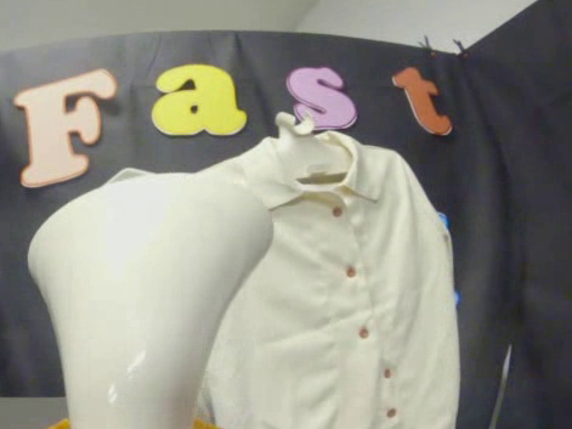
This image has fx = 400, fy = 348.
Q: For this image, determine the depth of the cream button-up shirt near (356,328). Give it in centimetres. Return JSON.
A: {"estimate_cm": 52.0}
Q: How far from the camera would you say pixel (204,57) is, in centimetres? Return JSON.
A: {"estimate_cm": 97.4}
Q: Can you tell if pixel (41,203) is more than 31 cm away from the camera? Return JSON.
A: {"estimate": true}
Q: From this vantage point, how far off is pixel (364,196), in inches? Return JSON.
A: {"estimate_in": 23.3}
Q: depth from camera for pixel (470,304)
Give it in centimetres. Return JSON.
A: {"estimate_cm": 102.3}
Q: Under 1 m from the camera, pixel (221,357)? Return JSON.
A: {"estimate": true}
